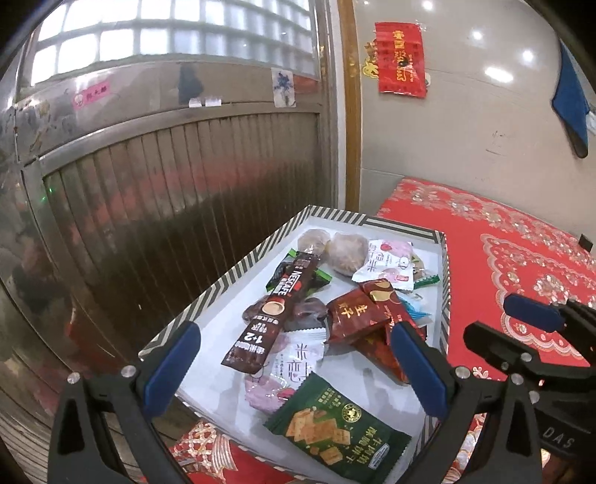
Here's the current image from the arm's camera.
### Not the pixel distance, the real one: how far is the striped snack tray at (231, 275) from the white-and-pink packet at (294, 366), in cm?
approx. 12.8 centimetres

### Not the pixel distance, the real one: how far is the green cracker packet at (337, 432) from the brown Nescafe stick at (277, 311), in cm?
approx. 9.8 centimetres

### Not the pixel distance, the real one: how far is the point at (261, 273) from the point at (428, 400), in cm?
approx. 24.4 centimetres

